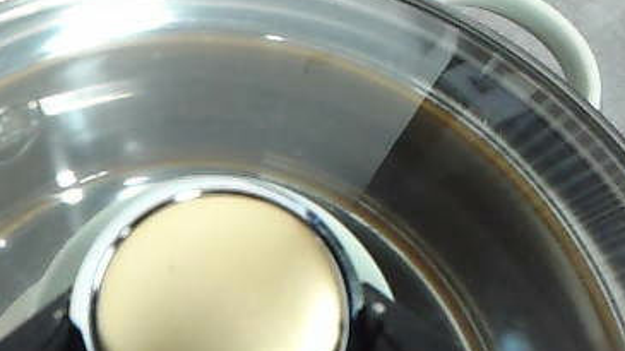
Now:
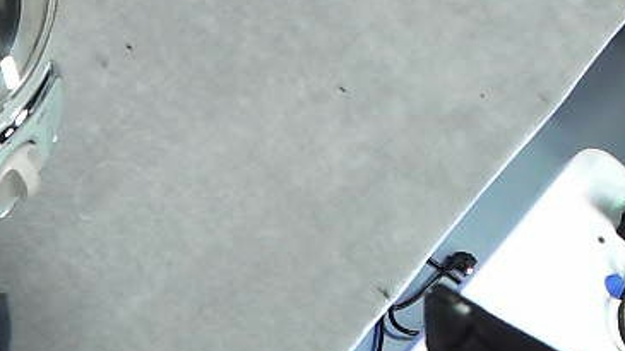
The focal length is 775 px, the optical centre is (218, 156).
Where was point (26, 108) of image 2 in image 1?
out of view
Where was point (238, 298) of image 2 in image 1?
out of view
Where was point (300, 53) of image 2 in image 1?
out of view
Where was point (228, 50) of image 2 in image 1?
out of view
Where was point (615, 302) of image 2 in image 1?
out of view
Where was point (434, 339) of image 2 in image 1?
on the gripper
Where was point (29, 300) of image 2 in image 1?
out of view
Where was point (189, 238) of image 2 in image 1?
out of view
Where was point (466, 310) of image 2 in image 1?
on the gripper
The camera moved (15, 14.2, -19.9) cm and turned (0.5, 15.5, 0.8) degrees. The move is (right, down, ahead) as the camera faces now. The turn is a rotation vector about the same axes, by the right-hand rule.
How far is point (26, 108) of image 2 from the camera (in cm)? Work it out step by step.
Same point in image 1: out of view, so can't triangulate
Depth by eye ≈ 37.8 cm
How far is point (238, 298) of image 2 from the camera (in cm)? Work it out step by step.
Same point in image 1: out of view, so can't triangulate
Depth by eye ≈ 49.1 cm
